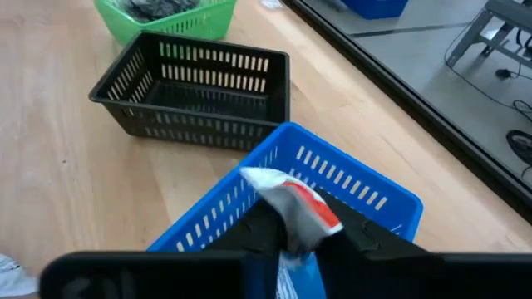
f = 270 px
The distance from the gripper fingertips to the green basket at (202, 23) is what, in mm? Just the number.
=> 298
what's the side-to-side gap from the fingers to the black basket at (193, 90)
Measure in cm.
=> left 9.3
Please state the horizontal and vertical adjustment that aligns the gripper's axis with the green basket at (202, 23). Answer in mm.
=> left 91 and up 87
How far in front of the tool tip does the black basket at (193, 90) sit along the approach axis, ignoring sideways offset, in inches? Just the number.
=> 8.2
